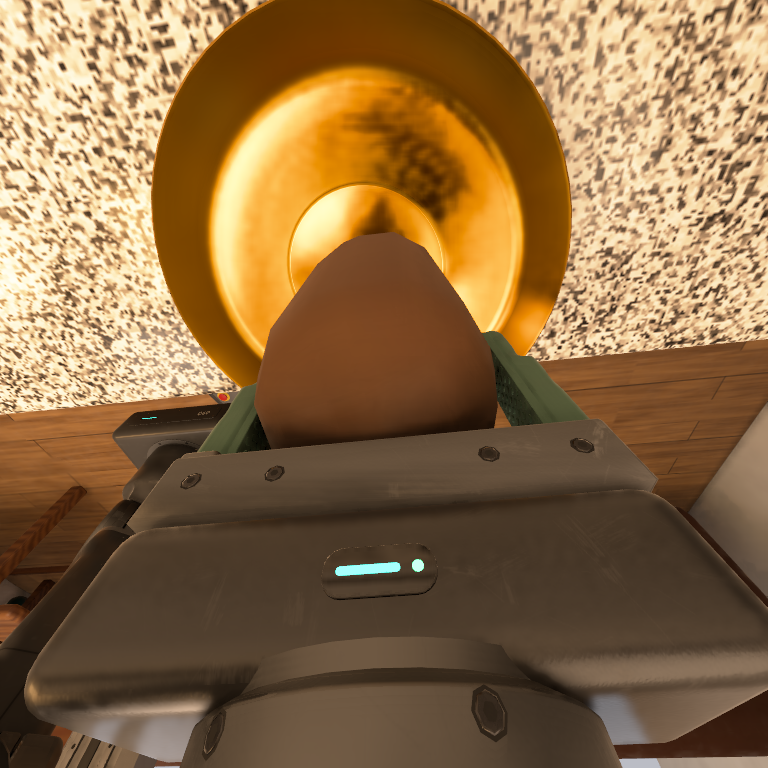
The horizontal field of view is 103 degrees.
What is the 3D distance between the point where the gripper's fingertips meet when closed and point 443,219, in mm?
179

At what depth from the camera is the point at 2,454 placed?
175.8 centimetres

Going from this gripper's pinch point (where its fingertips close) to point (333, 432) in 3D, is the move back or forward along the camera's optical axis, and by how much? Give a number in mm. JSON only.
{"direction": "back", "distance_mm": 80}

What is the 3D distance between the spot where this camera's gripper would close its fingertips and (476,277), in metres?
0.182

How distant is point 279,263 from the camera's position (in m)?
0.292

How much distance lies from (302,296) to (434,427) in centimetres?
7.1

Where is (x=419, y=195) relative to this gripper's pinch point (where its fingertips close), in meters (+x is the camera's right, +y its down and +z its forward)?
(0.030, -0.148, 0.098)

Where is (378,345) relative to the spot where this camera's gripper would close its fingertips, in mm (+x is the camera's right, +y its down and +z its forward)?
(-2, 3, -82)

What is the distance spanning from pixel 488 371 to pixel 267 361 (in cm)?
6.8

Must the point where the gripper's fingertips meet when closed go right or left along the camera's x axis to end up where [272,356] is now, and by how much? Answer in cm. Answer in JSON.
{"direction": "left", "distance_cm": 3.5}

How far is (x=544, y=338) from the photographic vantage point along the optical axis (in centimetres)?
34.5

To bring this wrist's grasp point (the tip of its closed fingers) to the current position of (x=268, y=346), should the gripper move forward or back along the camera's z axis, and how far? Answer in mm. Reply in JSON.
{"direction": "back", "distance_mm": 65}

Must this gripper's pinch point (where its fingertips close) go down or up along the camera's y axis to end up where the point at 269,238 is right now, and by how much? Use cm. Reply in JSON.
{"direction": "up", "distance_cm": 12.0}

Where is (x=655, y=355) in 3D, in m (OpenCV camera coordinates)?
(1.245, -0.131, 1.401)

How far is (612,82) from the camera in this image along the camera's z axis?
0.752 ft

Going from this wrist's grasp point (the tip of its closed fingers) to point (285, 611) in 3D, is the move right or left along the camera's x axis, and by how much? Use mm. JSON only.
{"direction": "left", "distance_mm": 16}

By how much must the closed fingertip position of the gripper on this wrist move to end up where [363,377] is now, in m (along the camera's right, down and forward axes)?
(-0.006, 0.011, -0.084)

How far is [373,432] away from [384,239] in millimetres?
118

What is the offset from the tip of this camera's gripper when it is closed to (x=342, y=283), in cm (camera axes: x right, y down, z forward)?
(-1.4, -1.9, -6.6)

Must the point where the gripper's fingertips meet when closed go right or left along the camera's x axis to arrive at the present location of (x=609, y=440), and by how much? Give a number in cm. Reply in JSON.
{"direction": "right", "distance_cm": 5.0}
